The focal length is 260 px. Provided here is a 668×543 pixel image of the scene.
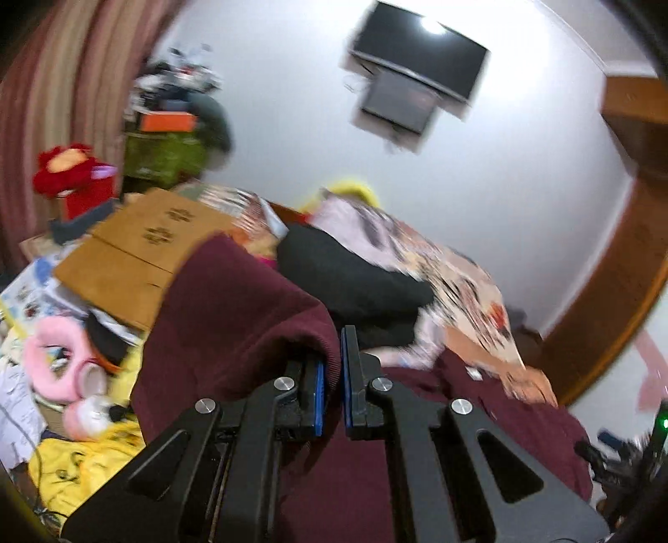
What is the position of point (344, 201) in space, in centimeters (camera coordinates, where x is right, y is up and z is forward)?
(2.8, 20.5, 76.6)

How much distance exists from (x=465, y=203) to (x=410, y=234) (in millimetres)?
875

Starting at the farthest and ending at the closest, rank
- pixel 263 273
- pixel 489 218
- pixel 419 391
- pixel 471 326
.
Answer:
pixel 489 218 → pixel 471 326 → pixel 419 391 → pixel 263 273

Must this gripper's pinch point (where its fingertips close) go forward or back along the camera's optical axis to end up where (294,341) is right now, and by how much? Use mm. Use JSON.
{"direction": "back", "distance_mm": 41}

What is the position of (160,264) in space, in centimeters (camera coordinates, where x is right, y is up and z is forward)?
(-39.9, 1.1, 49.0)

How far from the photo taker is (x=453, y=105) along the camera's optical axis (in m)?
1.169

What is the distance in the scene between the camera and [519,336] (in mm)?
1801

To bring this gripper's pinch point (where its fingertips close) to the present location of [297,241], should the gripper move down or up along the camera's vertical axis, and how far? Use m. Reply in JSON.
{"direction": "up", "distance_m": 0.084}

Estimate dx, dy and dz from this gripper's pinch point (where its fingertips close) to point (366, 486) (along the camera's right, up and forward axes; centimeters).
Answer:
(3.2, -18.8, 6.0)

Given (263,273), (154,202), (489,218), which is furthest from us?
(489,218)

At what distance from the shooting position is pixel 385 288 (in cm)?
38.2

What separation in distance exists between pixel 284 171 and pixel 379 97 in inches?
28.97

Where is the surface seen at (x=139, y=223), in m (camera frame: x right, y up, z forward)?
(-0.536, 0.125, 0.544)

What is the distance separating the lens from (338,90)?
4.042 feet

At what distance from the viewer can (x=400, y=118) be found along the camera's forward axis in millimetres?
1205

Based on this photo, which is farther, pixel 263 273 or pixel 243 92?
pixel 243 92

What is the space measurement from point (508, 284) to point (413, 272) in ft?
4.959

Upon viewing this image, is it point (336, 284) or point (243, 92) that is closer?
point (336, 284)

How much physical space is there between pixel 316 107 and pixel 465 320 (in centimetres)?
137.8

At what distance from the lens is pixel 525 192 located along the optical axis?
1.336 m

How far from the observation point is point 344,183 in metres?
1.517

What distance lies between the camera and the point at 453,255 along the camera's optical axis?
83.4 centimetres

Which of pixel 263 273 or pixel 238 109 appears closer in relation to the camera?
pixel 263 273

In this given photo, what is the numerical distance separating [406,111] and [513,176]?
0.834m

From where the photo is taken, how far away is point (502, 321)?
755mm

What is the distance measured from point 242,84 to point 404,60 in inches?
39.31

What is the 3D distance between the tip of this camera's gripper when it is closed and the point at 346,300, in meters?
0.234
